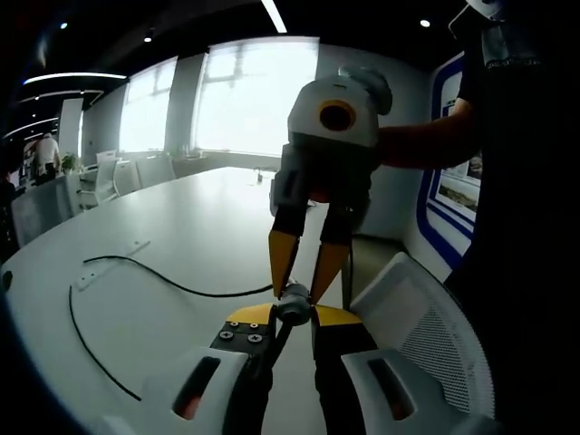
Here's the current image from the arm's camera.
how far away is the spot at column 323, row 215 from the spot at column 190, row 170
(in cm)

213.2 cm

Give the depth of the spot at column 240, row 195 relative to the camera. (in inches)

41.7 in

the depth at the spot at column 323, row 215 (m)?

0.919 m

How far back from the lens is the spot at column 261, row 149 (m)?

2.422 m

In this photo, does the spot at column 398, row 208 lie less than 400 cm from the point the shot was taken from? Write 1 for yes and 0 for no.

1

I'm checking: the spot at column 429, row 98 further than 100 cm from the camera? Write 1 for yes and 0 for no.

1

